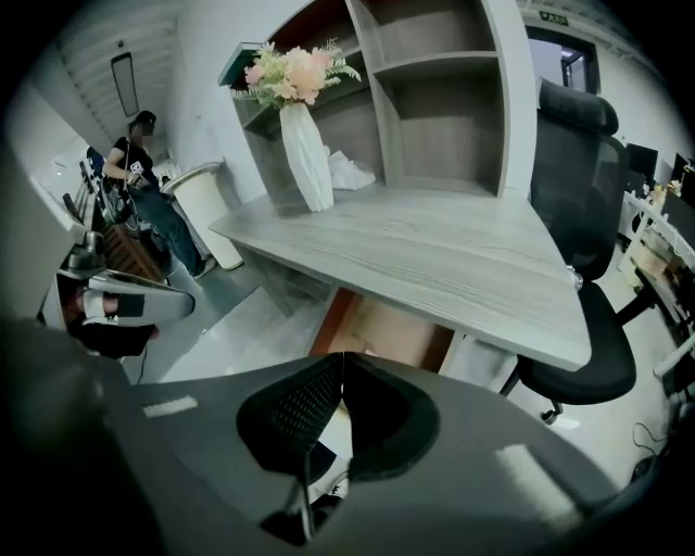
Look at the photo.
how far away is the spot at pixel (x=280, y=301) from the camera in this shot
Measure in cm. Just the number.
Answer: 93.6
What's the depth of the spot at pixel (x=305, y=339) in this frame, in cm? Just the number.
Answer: 88.9
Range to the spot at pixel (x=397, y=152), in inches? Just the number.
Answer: 14.1
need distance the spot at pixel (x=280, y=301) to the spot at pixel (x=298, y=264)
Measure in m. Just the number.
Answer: 0.827
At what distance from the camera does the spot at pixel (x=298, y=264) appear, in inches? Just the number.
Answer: 7.8
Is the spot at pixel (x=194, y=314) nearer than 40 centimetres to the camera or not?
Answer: No.
